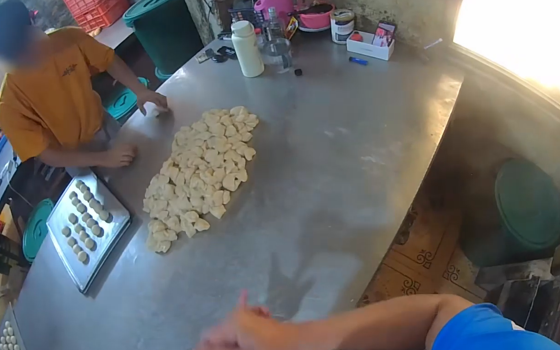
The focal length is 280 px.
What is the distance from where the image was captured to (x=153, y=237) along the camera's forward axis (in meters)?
0.767

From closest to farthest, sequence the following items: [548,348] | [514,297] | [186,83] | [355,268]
[548,348] < [355,268] < [514,297] < [186,83]

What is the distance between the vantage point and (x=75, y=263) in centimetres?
78.6

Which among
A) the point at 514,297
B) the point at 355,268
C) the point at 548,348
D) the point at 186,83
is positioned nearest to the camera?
the point at 548,348

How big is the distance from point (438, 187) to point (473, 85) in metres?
0.585

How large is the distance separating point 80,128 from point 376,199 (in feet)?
3.872

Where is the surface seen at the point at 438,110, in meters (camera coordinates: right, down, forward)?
(0.562, -0.248, 0.887)

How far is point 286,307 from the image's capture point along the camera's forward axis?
64.9cm

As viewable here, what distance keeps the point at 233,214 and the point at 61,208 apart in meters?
0.808

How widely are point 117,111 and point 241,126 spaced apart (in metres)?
1.402

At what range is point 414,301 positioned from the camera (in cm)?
32.8

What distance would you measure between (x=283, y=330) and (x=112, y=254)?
77.7 centimetres

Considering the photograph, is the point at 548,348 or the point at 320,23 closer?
the point at 548,348

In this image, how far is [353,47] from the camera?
1081 mm

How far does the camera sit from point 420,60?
1043 mm

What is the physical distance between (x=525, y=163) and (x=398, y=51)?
795mm

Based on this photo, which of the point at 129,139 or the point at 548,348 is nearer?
the point at 548,348

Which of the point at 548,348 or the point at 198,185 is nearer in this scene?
the point at 548,348

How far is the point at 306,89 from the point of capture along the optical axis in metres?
1.042

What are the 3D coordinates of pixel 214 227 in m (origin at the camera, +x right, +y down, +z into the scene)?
(-0.194, 0.151, 0.806)

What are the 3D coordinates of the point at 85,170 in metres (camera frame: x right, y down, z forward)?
(-0.840, -0.048, 1.004)

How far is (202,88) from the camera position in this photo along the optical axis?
46.56 inches

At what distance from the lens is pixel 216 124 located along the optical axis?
2.889 ft
